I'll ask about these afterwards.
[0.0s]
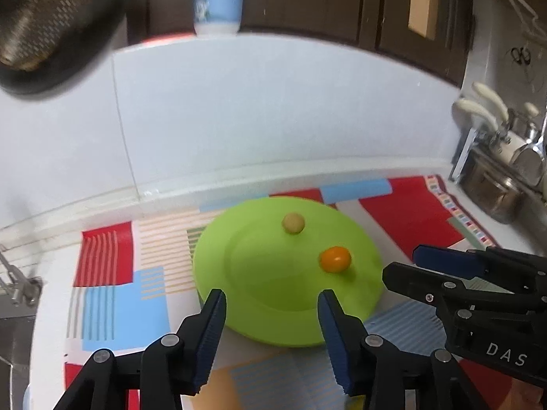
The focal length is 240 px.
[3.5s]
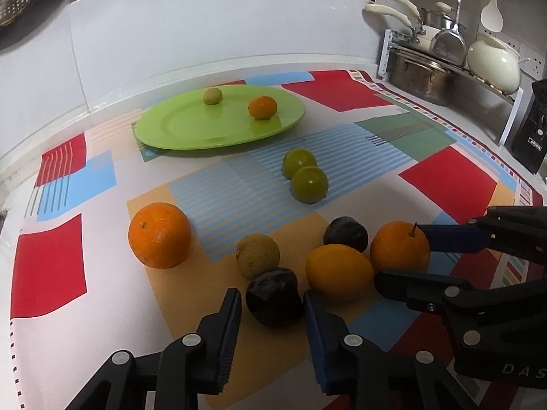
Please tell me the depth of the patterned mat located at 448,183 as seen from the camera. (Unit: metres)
Approx. 0.22 meters
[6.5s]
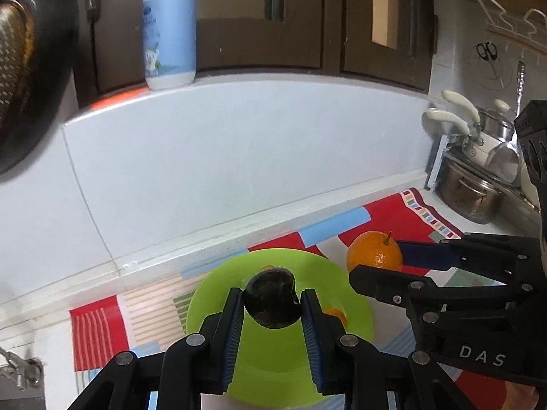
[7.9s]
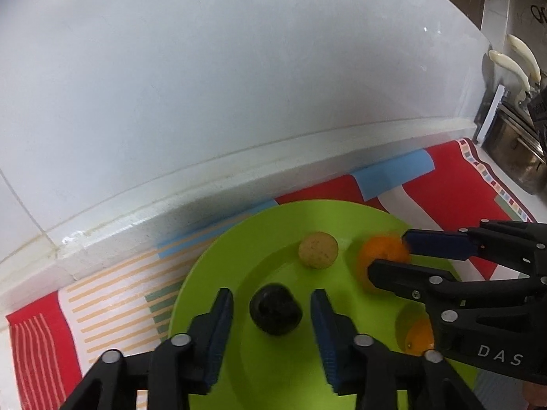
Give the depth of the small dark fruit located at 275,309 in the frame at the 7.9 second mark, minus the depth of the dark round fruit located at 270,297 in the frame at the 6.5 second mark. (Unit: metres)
0.03 meters
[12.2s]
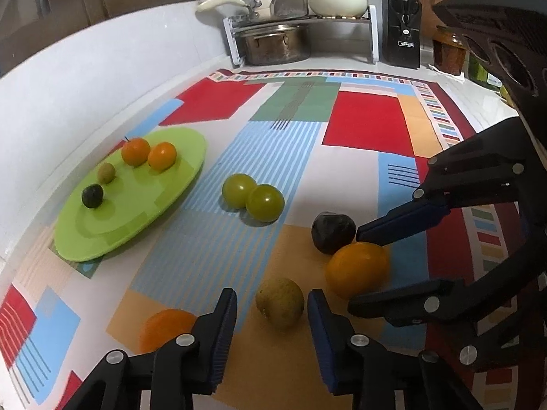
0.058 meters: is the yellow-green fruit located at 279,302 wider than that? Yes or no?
No
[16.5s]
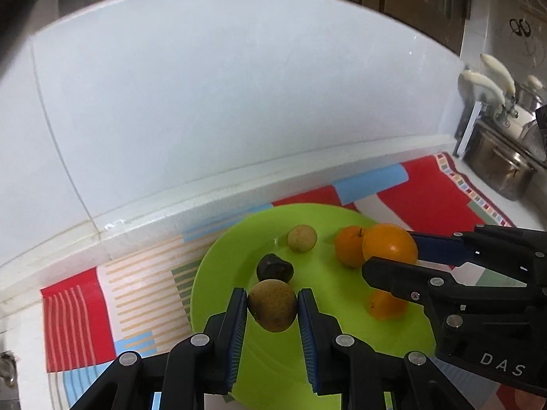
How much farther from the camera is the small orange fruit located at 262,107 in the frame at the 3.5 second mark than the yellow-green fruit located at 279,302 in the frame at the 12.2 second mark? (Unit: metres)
0.14 meters
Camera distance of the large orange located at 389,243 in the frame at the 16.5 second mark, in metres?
Approx. 0.13 meters
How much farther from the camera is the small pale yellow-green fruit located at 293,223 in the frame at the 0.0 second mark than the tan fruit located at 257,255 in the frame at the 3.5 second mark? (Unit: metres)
0.18 meters
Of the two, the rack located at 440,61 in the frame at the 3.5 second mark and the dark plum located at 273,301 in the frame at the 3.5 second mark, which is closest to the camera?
The dark plum
